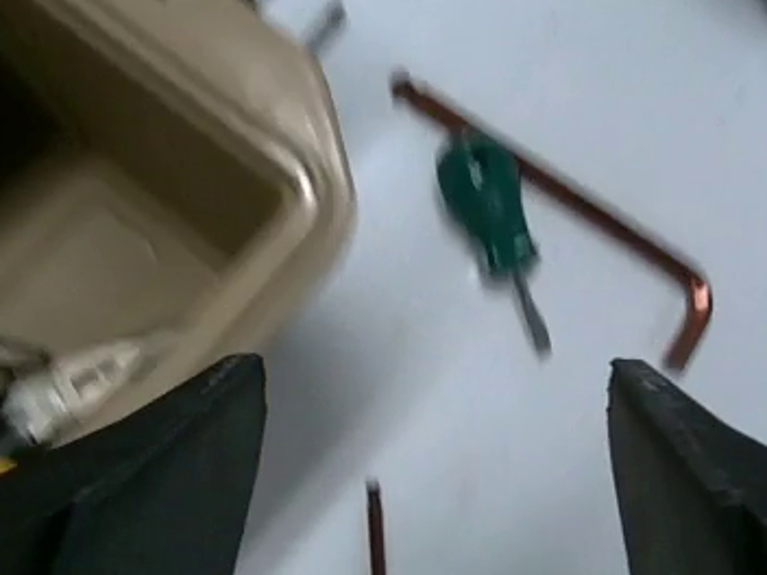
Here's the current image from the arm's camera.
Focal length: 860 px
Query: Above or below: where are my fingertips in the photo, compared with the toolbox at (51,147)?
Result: Below
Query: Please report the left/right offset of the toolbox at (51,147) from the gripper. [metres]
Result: 0.16 metres to the left
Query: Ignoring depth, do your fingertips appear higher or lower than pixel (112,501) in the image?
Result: Higher
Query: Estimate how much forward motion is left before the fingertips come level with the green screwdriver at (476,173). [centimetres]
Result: ~18 centimetres
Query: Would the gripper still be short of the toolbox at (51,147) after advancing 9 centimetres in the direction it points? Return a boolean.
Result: True
